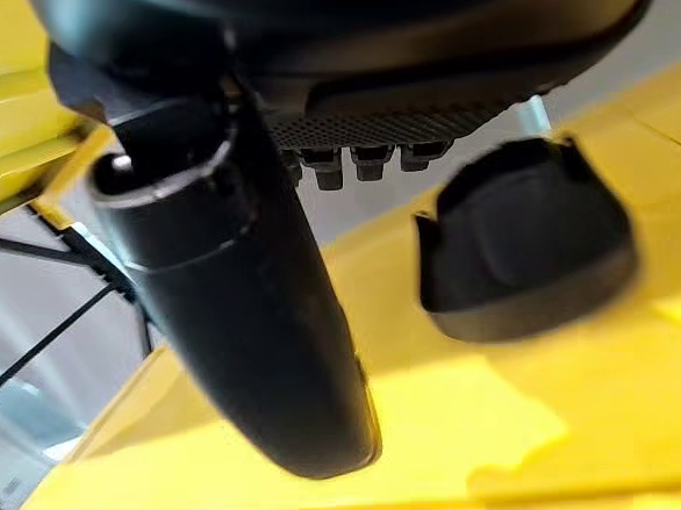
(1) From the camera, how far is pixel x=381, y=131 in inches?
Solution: 3.2
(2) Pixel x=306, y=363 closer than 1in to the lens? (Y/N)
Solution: N.
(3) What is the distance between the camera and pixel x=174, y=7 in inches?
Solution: 1.9
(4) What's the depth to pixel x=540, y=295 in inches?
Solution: 5.8
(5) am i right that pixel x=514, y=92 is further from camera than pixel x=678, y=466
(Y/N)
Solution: N.
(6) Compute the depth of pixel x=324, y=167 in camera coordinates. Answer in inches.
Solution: 4.9
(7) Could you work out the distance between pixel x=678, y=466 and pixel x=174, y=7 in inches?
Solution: 7.7
